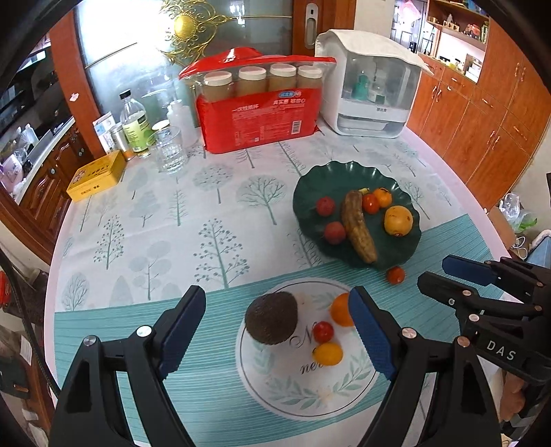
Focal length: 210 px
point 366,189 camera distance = 363 millimeters
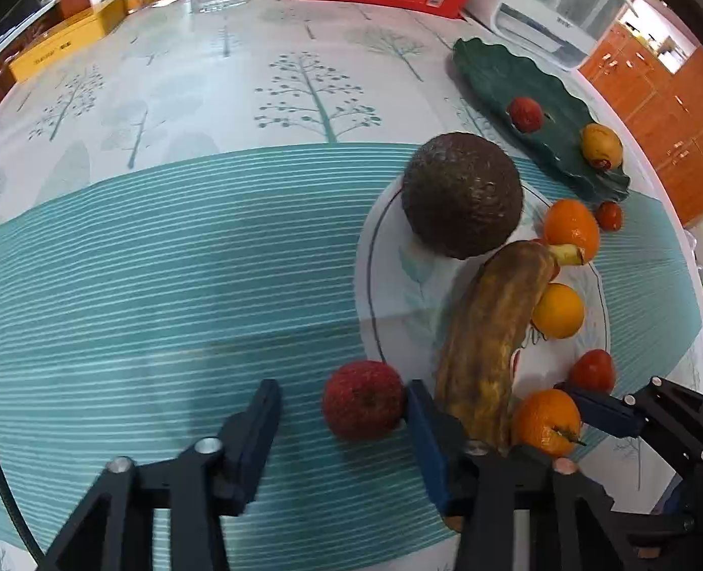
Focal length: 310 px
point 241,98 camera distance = 179 millimeters
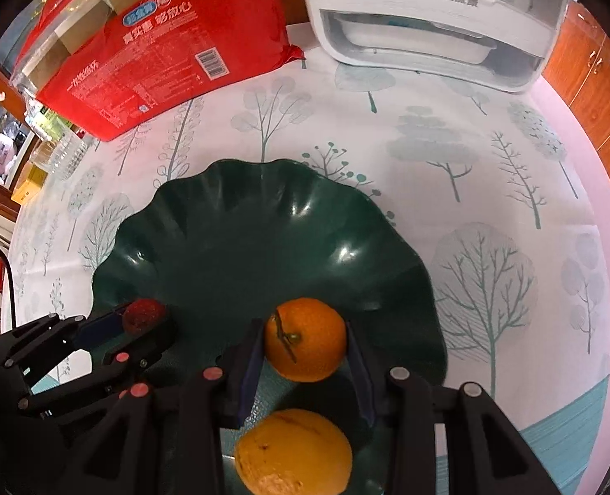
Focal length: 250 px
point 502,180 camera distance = 144 millimeters
